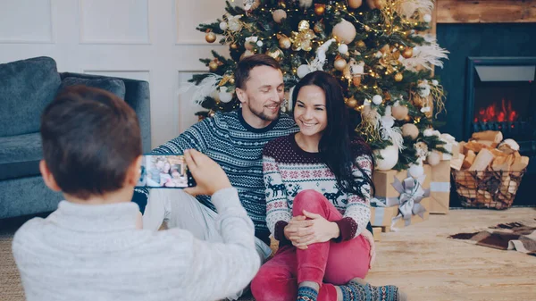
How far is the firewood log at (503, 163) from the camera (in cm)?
285.1
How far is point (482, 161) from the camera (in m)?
2.852
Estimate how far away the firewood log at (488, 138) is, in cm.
312.7
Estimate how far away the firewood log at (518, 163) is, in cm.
284.8
